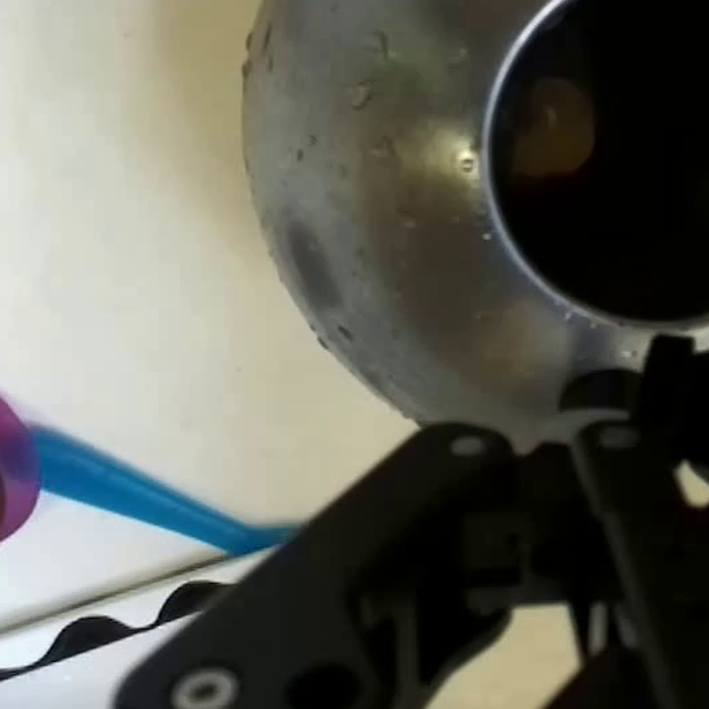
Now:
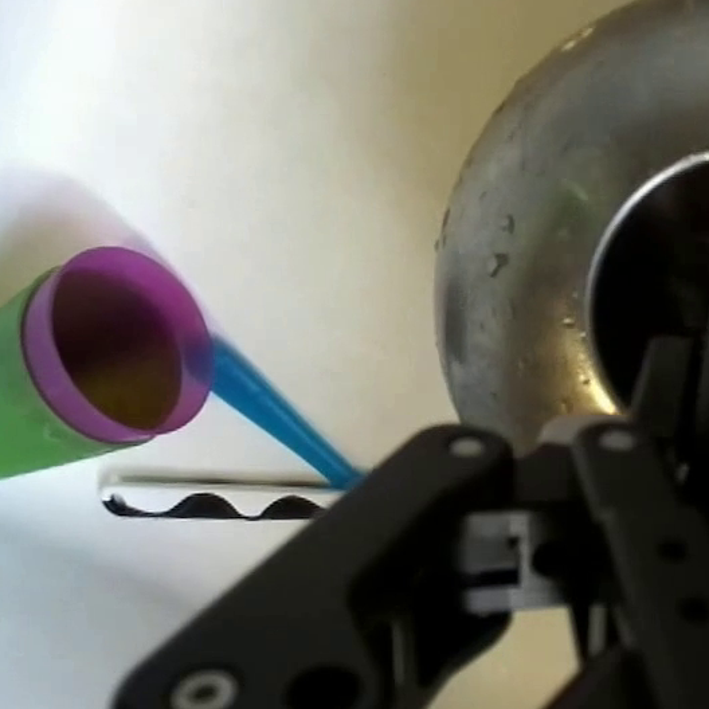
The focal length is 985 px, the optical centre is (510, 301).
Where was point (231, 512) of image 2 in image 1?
[120, 629]
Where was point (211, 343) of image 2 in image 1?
[28, 432]
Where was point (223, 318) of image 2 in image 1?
[33, 400]
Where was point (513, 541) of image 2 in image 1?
on the gripper
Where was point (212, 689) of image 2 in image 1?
on the gripper
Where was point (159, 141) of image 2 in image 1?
out of view
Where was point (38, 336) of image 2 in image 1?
out of view
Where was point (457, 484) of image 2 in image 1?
on the gripper
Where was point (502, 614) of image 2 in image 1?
on the gripper
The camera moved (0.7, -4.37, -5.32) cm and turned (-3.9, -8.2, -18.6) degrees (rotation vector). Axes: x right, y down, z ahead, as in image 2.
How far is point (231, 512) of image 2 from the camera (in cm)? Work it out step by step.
Match in image 1: (120, 629)
Lens distortion: small
Corrected for the turn = (120, 629) rotated by (3.9, 8.2, 18.6) degrees = (211, 433)
Parallax in y = 433 - 512 = -79 px
Pixels from centre = 433 - 301 = 132 px
Depth = (focal length * move down - pixels from centre * move ahead) / parallax = (985 * (-4.37) - 132 * (-5.32)) / (-79) = (-4304.45 - (-702.24)) / (-79) = -3602.21 / (-79) = 45.6 cm
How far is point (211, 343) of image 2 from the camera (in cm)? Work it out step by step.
Match in image 1: (28, 432)
Lens distortion: small
Corrected for the turn = (28, 432) rotated by (3.9, 8.2, 18.6) degrees = (186, 231)
Parallax in y = 231 - 343 = -112 px
Pixels from centre = 231 - 301 = -70 px
Depth = (focal length * move down - pixels from centre * move ahead) / parallax = (985 * (-4.37) - (-70) * (-5.32)) / (-112) = (-4304.45 - 372.4) / (-112) = -4676.85 / (-112) = 41.8 cm
